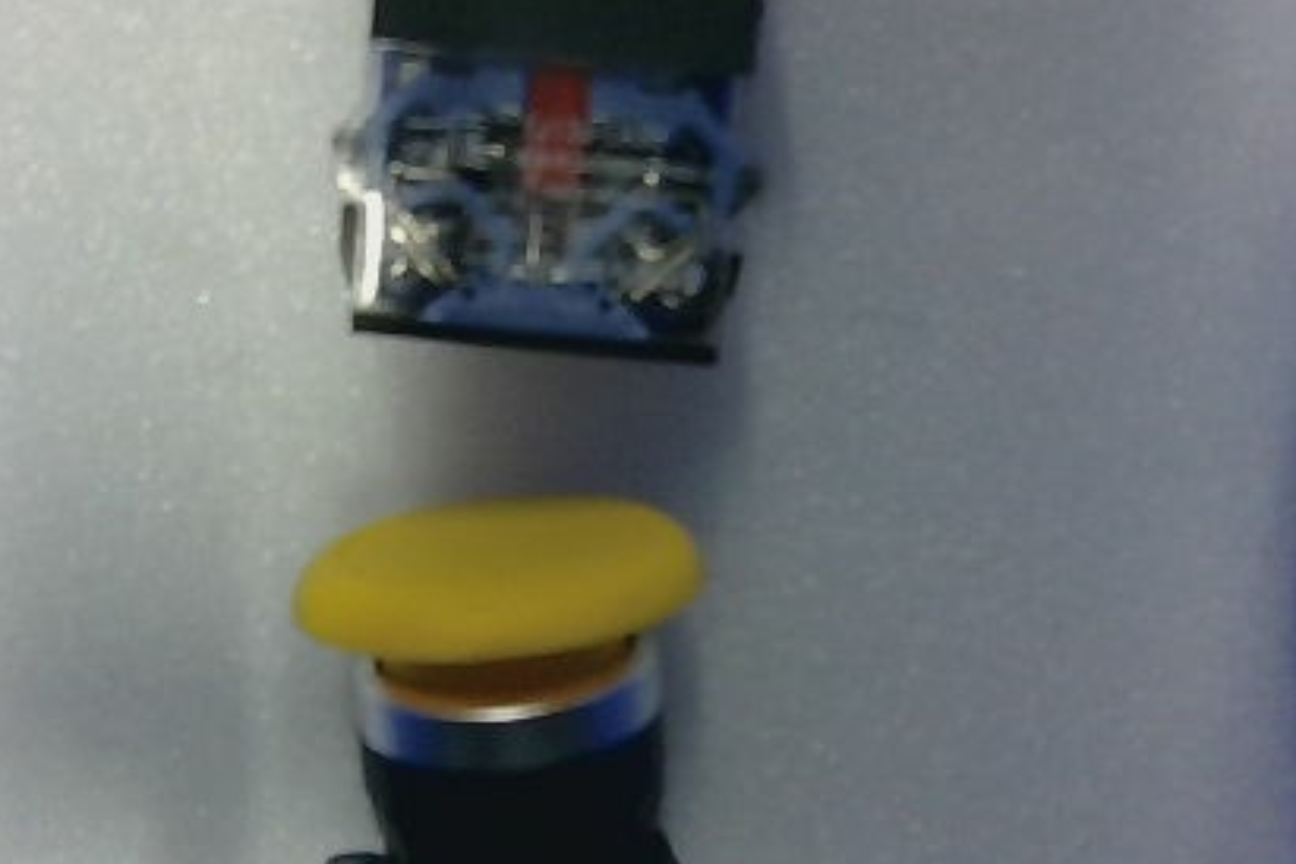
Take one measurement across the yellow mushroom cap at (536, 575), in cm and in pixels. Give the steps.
Real size ~ 3.9 cm
Opposite edges: (297, 597), (699, 561)
Apparent size = sqrt((699 - 297)**2 + (597 - 561)**2) = 404 px
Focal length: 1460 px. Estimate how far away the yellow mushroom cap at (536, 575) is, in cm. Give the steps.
Depth = focal length * real size / apparent size = 1460 * 3.9 / 404 = 14.1 cm
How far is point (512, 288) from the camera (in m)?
0.13
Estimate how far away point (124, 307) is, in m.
0.16
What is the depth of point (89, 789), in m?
0.16
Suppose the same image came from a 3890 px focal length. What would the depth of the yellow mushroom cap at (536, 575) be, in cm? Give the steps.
Depth = focal length * real size / apparent size = 3890 * 3.9 / 404 = 37.6 cm
